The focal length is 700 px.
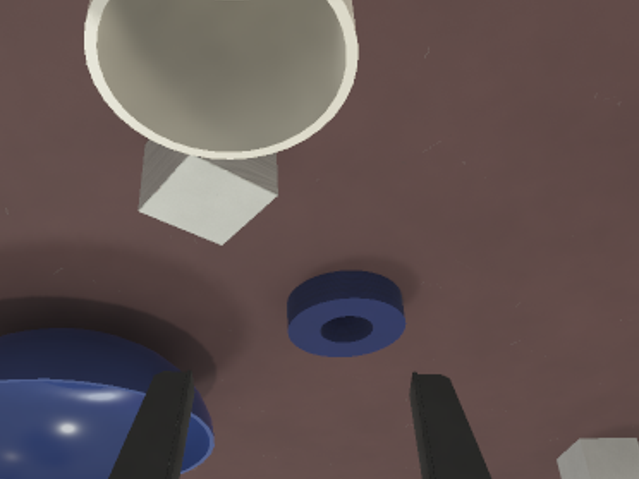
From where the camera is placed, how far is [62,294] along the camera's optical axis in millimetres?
402

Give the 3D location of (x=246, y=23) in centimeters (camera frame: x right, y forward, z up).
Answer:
(-2.5, 24.6, 7.4)

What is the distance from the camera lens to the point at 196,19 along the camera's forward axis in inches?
9.55

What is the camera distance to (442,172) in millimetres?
339

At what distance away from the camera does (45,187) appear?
33.0 centimetres

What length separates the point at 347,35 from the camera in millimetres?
179

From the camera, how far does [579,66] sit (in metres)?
0.293

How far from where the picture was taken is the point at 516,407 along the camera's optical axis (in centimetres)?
57.6

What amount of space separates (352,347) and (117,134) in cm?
20.4

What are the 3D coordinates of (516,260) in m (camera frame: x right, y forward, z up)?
(0.113, 0.402, -0.012)

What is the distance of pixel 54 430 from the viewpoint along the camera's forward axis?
504mm
